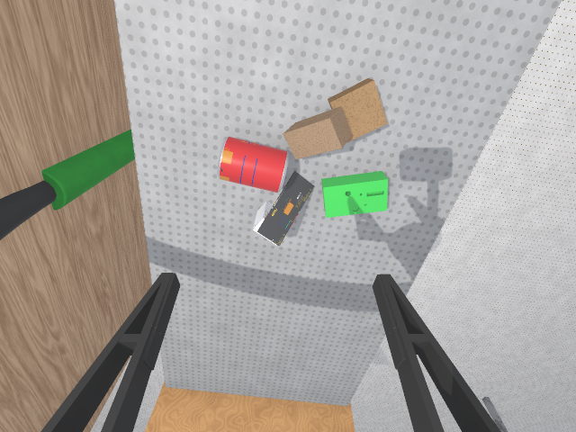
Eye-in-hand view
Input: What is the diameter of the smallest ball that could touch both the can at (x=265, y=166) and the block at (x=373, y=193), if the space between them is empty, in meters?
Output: 0.073
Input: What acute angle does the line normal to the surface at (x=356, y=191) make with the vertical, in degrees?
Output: 2
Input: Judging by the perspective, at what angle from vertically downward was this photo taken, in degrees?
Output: 31
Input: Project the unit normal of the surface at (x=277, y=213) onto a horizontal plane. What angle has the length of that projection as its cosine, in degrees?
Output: 50
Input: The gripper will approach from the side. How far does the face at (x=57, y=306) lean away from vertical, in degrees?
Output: 0
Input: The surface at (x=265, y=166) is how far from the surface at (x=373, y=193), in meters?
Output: 0.206
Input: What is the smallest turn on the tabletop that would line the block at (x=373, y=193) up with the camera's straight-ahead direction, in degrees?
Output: 79
